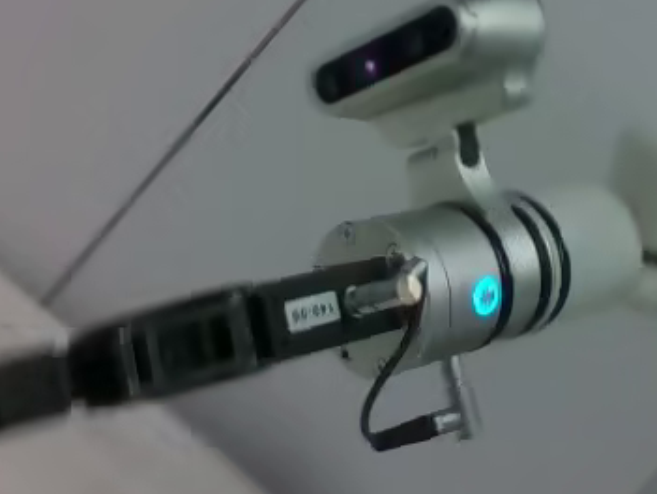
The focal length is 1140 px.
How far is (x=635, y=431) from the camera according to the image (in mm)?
742

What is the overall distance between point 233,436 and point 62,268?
6.20 inches

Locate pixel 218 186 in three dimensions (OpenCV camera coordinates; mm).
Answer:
(-72, -40, 756)

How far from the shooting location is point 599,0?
71.6 centimetres

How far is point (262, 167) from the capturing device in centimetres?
75.1

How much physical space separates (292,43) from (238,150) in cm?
7.9

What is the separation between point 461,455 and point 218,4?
335 millimetres

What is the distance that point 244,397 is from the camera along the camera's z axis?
764 mm

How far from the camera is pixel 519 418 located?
0.747 m

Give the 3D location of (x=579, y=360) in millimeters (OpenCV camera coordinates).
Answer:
(164, 74, 741)

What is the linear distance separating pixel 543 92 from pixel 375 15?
0.395ft

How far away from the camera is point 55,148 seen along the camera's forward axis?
76.4 centimetres

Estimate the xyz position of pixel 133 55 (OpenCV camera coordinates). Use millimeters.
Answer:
(-127, -126, 753)

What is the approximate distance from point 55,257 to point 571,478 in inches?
14.49

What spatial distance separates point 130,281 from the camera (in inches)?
30.20

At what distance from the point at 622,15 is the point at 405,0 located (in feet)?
0.460

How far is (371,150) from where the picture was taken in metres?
0.742

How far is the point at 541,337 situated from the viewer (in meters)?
0.741
